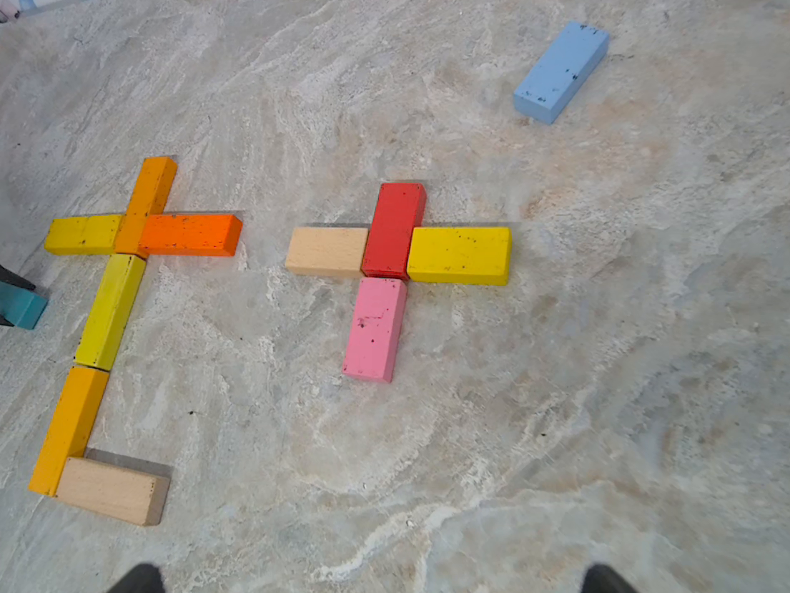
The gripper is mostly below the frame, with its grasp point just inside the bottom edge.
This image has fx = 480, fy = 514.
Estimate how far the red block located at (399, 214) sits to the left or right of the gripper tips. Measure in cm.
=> 1.2 cm right.
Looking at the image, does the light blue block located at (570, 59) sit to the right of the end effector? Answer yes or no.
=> Yes.
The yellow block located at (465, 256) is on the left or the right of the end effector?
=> Right.
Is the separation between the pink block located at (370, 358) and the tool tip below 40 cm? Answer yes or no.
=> Yes.
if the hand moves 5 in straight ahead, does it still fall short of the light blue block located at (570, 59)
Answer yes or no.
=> Yes.
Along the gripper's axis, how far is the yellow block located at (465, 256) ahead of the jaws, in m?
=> ~0.218 m.
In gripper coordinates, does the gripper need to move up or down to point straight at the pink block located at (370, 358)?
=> Down.
